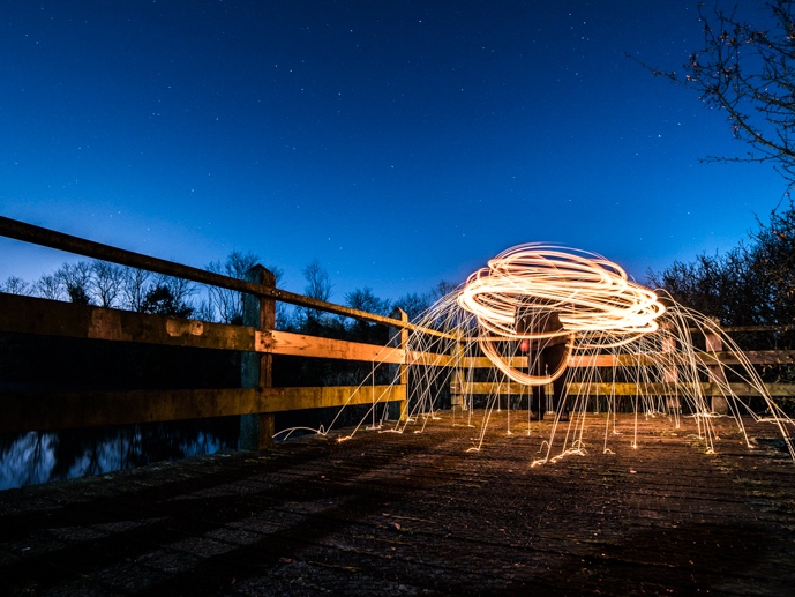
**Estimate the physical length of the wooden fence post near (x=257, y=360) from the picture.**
4.0 feet or so.

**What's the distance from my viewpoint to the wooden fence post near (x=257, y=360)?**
11.9 feet from the camera.

